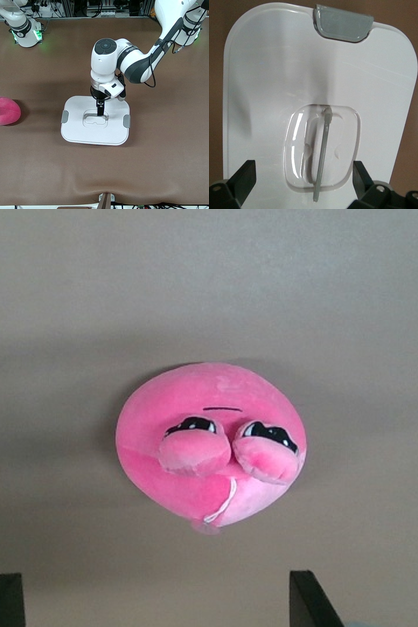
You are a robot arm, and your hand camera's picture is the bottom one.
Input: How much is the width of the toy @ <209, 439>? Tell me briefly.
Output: In reality, the toy @ <209, 439> is 163 mm wide.
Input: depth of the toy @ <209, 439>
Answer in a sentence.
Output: The camera's distance to the toy @ <209, 439> comes out to 328 mm.
